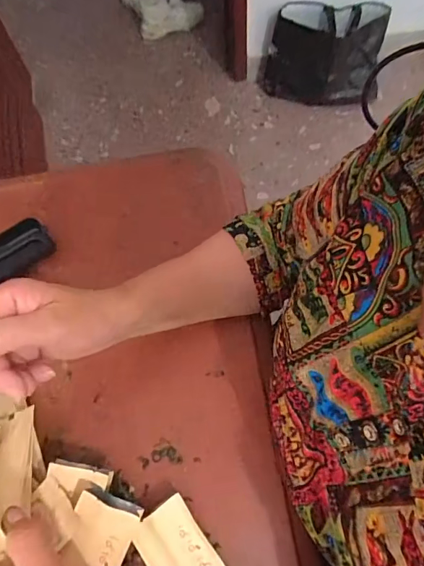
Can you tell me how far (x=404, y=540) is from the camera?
0.779 feet

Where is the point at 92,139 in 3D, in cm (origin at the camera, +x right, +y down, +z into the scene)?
(-43.2, -51.8, 153.7)

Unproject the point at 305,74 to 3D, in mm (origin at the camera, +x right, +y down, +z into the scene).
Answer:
(298, -660, 1338)

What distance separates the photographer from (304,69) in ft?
4.365

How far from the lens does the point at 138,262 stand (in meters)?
0.506

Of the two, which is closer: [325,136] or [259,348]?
[259,348]

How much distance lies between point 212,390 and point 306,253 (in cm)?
17.0

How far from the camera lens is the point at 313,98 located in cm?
137.0

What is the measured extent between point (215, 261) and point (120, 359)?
0.142 meters

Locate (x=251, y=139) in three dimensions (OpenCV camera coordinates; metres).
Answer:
(0.133, -0.484, 1.432)

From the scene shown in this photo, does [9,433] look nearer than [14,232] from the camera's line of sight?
Yes

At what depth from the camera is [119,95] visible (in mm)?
1509

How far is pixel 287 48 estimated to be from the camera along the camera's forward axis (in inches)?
51.61

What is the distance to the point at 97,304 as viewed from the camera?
1.079 feet

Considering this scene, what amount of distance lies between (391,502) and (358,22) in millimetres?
1371

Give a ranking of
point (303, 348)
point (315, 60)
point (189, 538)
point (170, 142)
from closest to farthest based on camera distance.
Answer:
1. point (303, 348)
2. point (189, 538)
3. point (315, 60)
4. point (170, 142)

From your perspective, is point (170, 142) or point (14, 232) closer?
point (14, 232)

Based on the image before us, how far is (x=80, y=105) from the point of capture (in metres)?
1.479

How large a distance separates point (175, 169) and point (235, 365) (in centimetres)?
29.5

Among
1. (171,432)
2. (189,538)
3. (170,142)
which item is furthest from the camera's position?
(170,142)

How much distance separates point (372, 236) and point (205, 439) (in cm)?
25.6

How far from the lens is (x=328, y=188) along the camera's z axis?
319 millimetres

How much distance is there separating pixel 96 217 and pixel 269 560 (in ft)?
1.253
